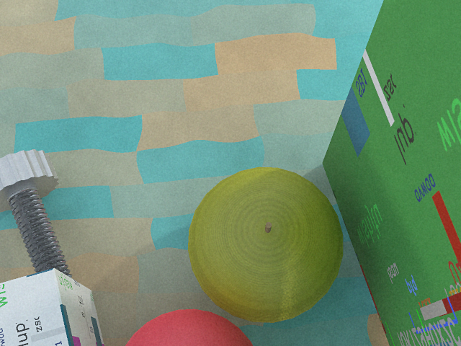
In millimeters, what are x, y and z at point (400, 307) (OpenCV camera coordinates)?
(73, 58, 314)

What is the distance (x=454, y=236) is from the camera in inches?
8.68

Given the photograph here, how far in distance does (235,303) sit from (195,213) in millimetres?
46

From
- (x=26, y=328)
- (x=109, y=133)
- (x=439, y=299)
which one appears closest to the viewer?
(x=439, y=299)

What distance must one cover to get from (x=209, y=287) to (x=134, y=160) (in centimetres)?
9.6

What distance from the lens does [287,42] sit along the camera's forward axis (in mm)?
404

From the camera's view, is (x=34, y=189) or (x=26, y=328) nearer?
(x=26, y=328)

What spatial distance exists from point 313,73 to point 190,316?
0.515 ft

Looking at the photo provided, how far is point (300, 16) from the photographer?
1.338 feet

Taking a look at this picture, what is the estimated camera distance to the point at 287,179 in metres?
0.323

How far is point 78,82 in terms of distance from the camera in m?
0.399

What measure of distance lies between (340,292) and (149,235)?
0.101 metres

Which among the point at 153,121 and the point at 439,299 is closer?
the point at 439,299

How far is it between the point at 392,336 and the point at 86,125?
0.191 meters

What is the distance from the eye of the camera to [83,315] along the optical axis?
327 mm

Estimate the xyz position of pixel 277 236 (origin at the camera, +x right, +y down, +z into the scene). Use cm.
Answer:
(2.0, 2.7, 30.7)

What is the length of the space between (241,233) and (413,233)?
77 millimetres

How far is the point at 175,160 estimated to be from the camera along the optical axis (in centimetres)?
38.6

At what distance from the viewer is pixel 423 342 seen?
0.293 metres

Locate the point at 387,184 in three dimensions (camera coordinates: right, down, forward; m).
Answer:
(0.059, 0.004, 0.275)

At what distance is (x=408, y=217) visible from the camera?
0.262 m

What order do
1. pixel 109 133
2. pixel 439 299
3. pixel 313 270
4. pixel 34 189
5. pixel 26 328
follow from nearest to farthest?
pixel 439 299, pixel 26 328, pixel 313 270, pixel 34 189, pixel 109 133
